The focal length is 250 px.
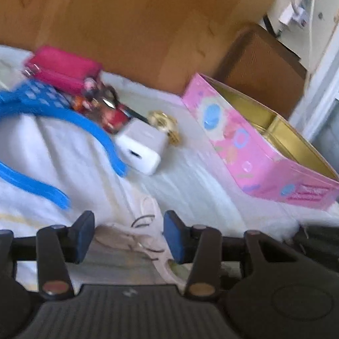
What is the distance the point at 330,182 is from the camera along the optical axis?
0.381m

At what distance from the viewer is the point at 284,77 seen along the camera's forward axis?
2.039 feet

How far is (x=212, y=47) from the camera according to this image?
1.684ft

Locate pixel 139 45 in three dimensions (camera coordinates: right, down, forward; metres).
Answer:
(-0.053, -0.251, 0.452)

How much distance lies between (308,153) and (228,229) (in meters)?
0.438

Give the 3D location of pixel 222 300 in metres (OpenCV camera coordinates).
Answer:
(0.016, 0.035, 0.060)

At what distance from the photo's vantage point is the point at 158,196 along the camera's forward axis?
0.764ft

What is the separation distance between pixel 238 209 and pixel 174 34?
0.377m

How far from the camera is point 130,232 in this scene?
17.5 centimetres

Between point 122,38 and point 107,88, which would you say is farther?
point 122,38

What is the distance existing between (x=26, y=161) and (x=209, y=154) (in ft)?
0.855

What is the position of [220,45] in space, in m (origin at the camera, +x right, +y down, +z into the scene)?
(0.127, -0.283, 0.515)

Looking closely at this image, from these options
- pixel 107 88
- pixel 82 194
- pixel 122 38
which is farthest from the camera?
pixel 122 38

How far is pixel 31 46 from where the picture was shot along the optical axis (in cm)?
36.6

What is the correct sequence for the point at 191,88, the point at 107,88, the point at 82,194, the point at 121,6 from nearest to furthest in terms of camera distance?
the point at 82,194 < the point at 107,88 < the point at 121,6 < the point at 191,88

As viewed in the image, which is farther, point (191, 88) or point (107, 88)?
point (191, 88)

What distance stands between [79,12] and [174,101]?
260mm

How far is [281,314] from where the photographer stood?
51mm

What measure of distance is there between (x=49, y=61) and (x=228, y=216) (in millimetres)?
297

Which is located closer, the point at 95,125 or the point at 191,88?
the point at 95,125

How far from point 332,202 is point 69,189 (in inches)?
19.79

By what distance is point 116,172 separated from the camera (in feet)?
0.736

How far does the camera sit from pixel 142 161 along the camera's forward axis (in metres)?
0.247
